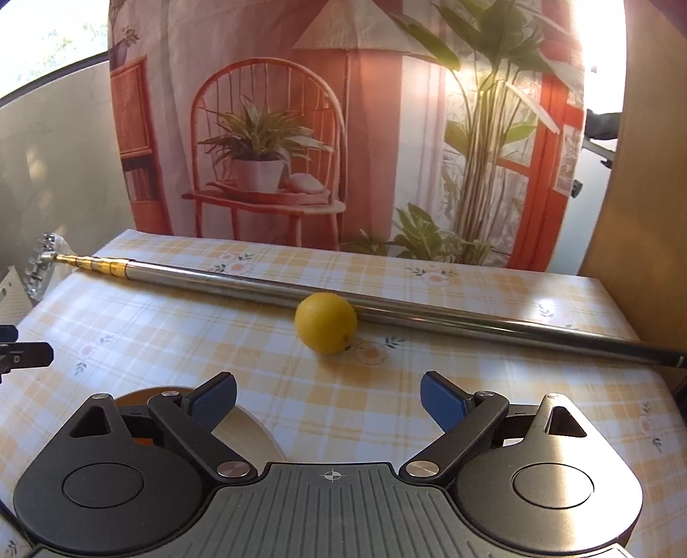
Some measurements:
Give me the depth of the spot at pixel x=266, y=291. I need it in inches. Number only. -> 13.9
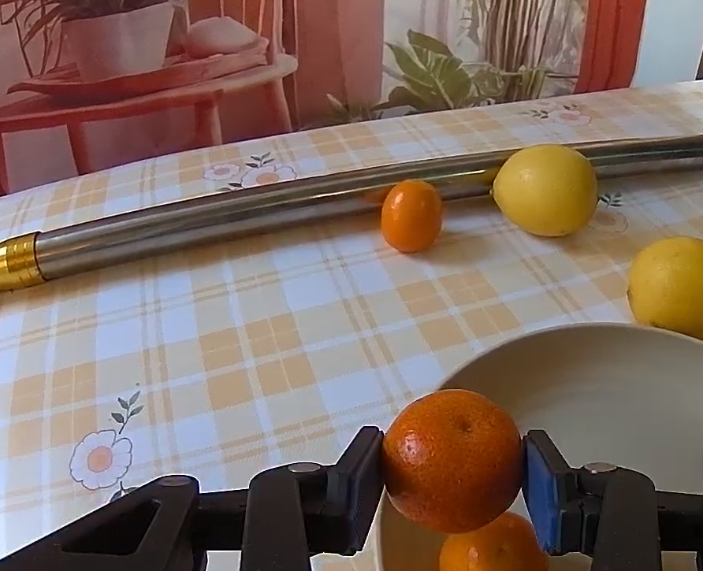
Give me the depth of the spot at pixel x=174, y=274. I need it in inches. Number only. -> 12.4
